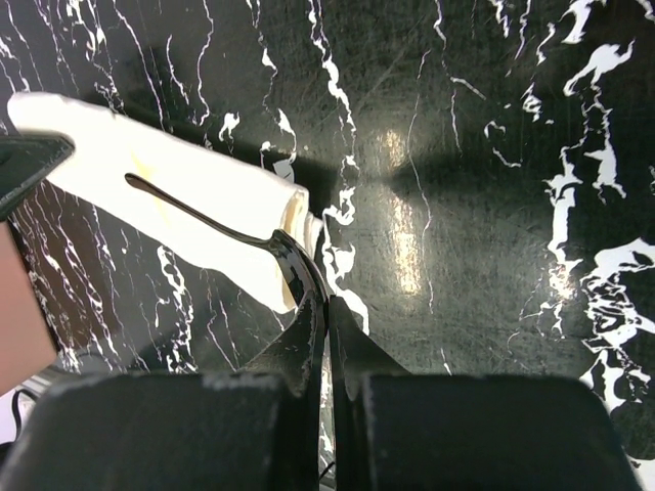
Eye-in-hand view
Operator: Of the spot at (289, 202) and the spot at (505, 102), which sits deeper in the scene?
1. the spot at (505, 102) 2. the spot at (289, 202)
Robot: 2.
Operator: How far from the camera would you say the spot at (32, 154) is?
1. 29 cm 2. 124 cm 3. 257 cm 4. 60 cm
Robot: 1.
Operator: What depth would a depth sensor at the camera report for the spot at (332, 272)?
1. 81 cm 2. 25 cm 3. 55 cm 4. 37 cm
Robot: 2.
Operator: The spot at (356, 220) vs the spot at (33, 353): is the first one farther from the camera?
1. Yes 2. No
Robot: 2.
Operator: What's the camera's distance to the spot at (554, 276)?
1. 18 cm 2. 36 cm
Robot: 1.
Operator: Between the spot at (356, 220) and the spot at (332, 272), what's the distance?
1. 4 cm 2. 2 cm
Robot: 1.
